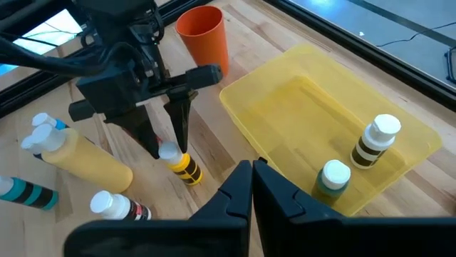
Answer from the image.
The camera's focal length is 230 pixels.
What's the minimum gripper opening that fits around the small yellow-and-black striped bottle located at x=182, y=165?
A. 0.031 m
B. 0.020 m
A
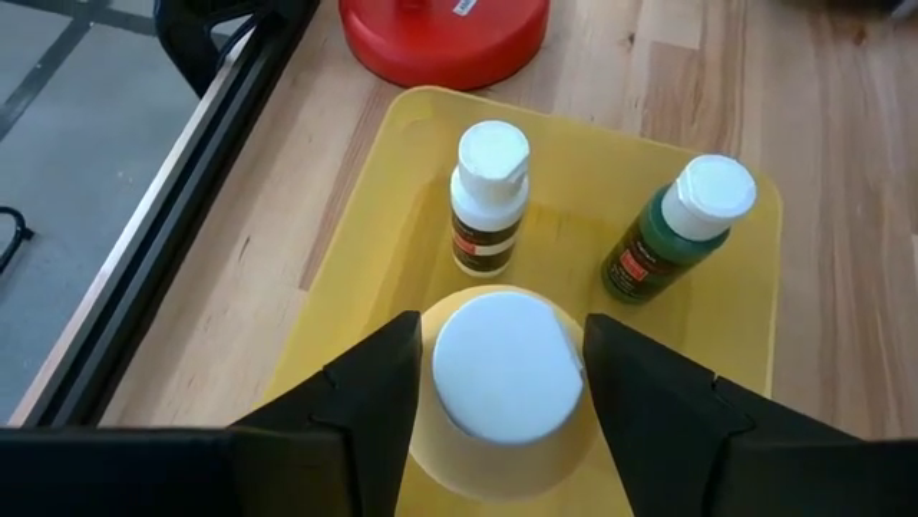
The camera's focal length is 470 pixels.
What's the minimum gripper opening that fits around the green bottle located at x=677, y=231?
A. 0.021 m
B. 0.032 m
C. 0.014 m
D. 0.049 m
B
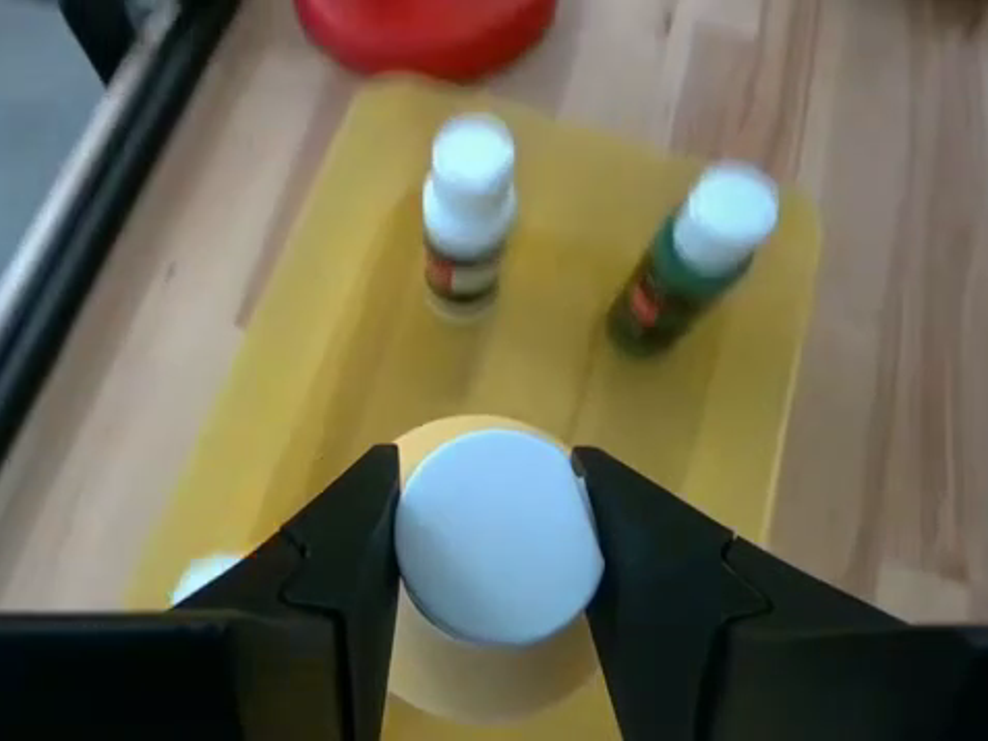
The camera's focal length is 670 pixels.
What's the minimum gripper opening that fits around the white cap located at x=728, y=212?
0.026 m.
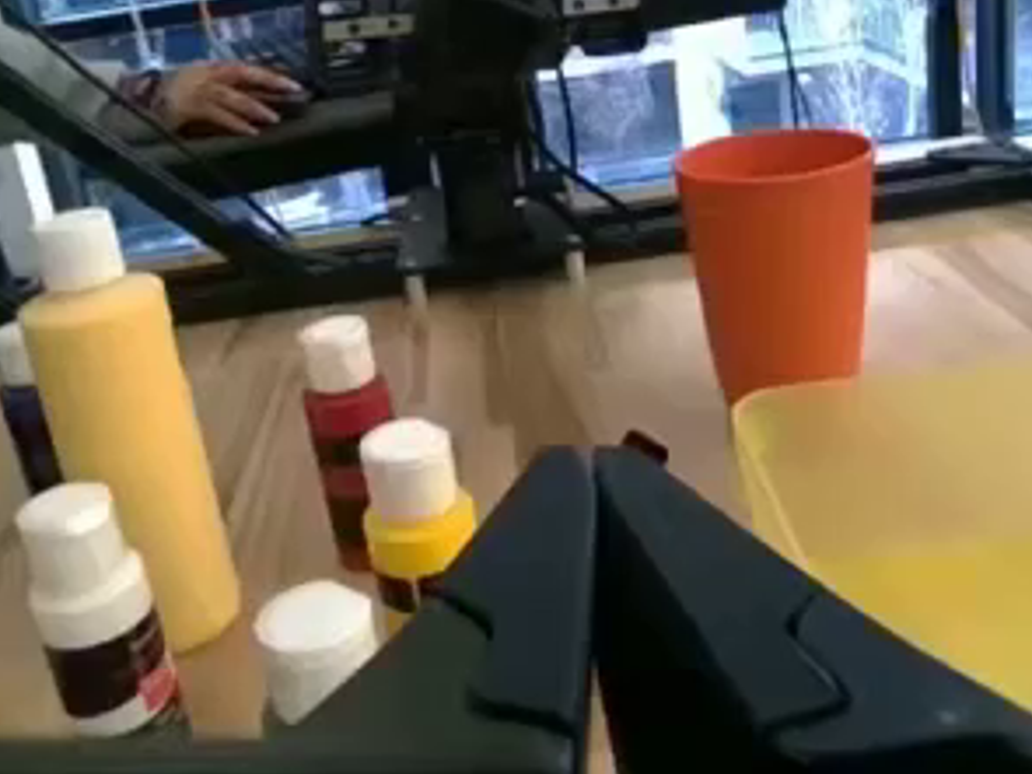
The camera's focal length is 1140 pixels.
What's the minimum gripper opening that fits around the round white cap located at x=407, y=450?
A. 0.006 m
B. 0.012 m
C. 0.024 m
C
